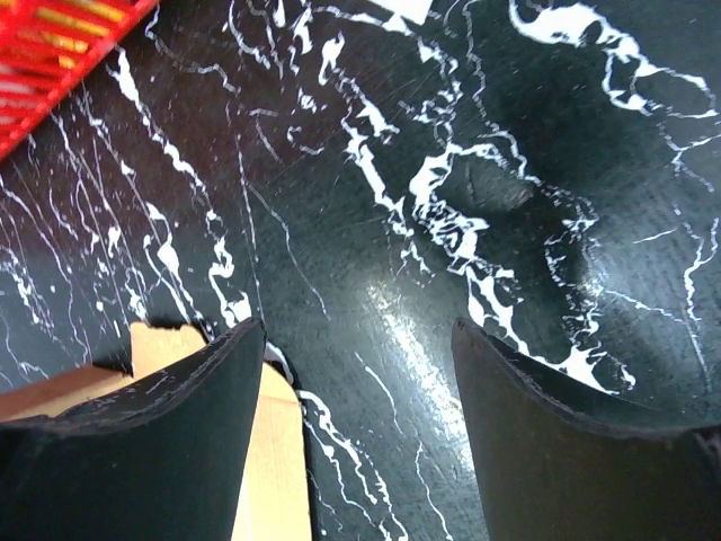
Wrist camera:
[request] Distance to the spot at (540, 321) exceeds distance to the spot at (691, 134) by how much?
a) 3.5 cm b) 1.9 cm c) 6.3 cm d) 11.5 cm
[reply] a) 3.5 cm
[request] checking depth order, the spot at (559, 511) or the spot at (42, 293) nearer the camera?
a) the spot at (559, 511) b) the spot at (42, 293)
[reply] a) the spot at (559, 511)
[request] Which is the closer of the two, the spot at (589, 463) or the spot at (443, 70)?
a) the spot at (589, 463) b) the spot at (443, 70)
[reply] a) the spot at (589, 463)
[request] Depth estimate for the spot at (19, 56), please.
a) 6.2 cm b) 42.9 cm c) 11.8 cm d) 22.5 cm
[reply] d) 22.5 cm
